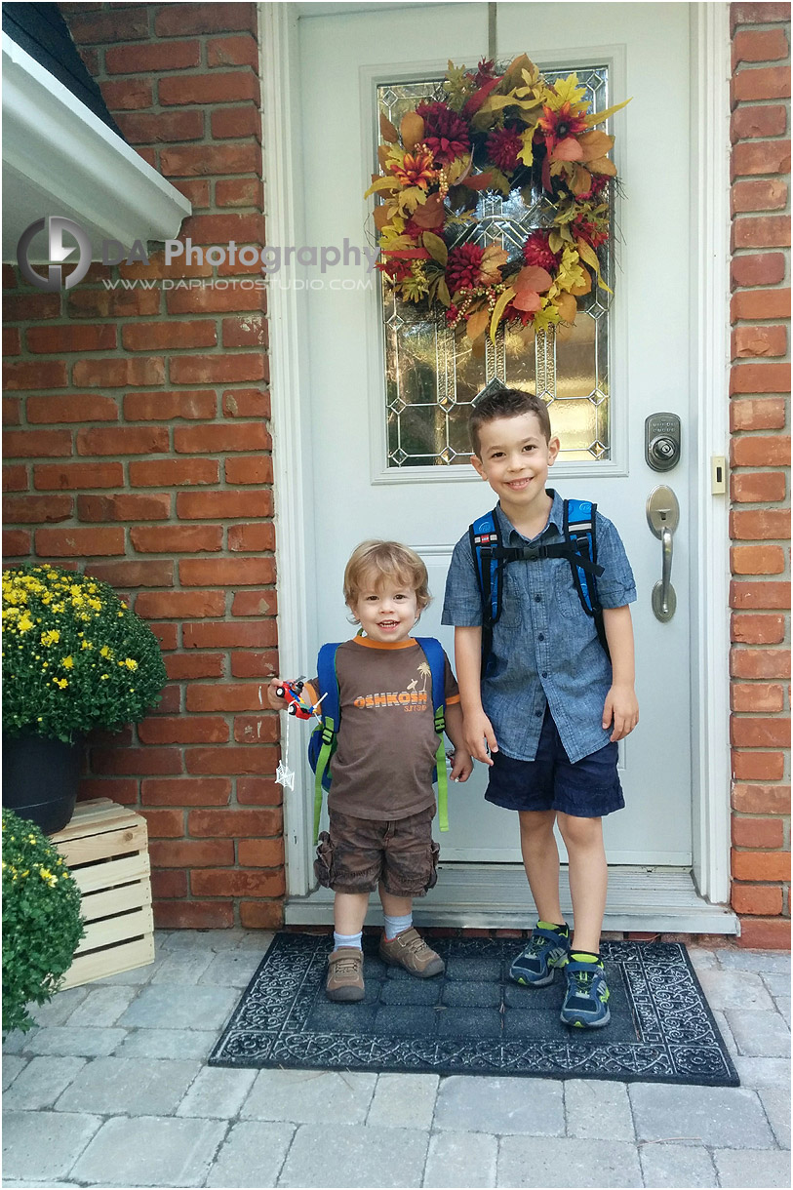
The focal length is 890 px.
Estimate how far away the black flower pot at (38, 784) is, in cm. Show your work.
Endpoints: (46, 738), (46, 835)
Physical span ≈ 24.0 cm
Apparent span = 835 − 738 = 97 px
Distance = focal length × physical span ÷ apparent span = 890 × 24.0 ÷ 97 = 220.2 cm
